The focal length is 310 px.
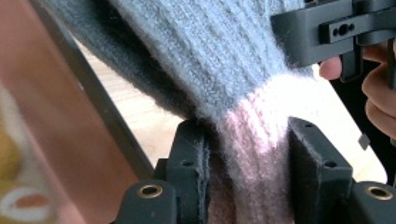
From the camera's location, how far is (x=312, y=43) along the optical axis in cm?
12.9

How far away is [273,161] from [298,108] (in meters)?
0.030

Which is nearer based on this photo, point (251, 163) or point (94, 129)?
point (251, 163)

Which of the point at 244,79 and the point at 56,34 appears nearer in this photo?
the point at 244,79

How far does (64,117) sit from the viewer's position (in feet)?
0.636

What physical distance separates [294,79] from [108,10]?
7.0 cm

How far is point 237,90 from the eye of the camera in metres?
0.089

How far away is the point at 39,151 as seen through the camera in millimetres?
222

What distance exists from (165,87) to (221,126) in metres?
0.022

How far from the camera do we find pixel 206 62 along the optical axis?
86 millimetres

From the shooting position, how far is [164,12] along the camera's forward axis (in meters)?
0.086

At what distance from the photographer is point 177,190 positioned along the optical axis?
0.074m

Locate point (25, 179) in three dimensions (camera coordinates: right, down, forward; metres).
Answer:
(-0.098, 0.038, 0.180)

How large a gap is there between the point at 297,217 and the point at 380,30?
97 mm

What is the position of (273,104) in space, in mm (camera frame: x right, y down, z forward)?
(23, -2, 94)

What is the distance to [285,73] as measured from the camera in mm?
110

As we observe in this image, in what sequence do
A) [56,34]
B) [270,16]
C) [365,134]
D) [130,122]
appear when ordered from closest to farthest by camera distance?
1. [270,16]
2. [56,34]
3. [130,122]
4. [365,134]
